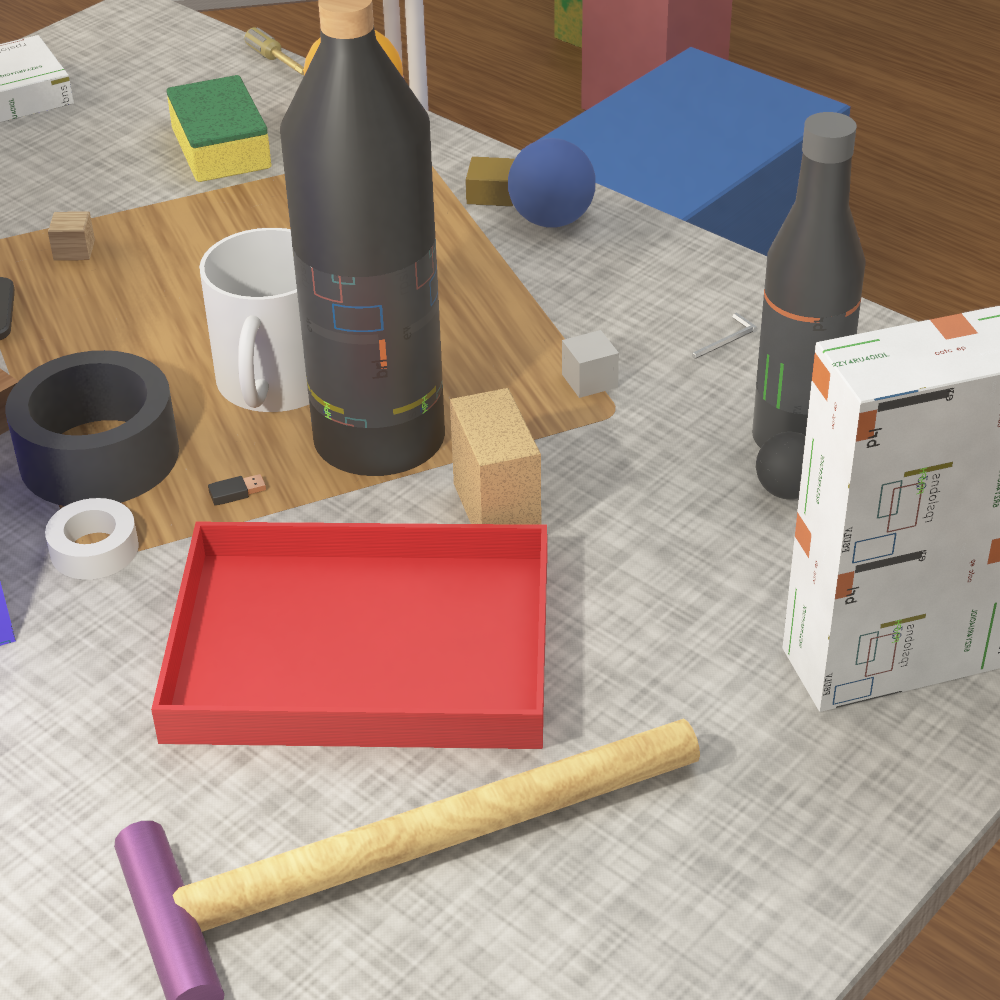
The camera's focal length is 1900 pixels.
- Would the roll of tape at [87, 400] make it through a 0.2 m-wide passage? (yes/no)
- yes
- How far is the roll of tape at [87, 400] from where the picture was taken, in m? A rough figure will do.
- 1.3 m
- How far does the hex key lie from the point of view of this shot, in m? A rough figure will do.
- 1.3 m
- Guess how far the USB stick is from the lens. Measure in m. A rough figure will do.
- 1.2 m
